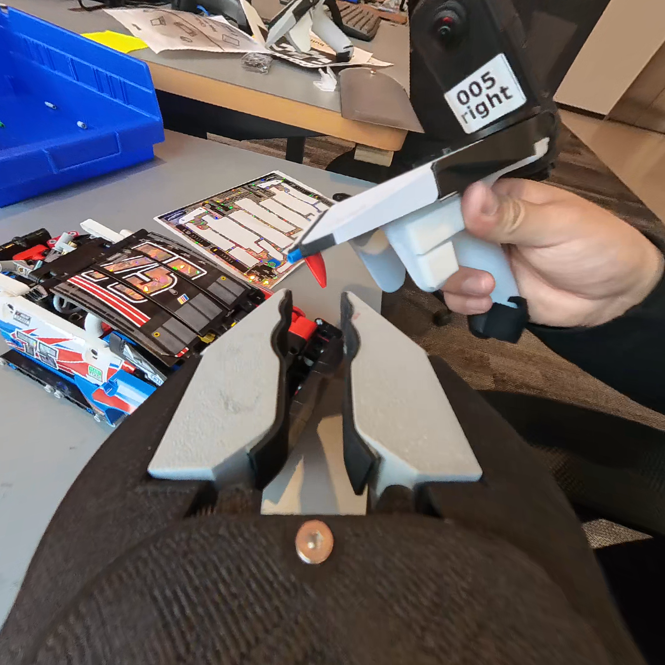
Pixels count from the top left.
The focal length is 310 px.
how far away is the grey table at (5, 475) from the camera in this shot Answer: About 16.7 centimetres
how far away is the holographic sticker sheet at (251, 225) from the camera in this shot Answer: About 35.0 centimetres
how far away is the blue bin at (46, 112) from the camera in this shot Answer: About 42.0 centimetres
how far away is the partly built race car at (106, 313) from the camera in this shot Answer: About 16.2 centimetres
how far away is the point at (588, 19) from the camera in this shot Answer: About 84.4 centimetres
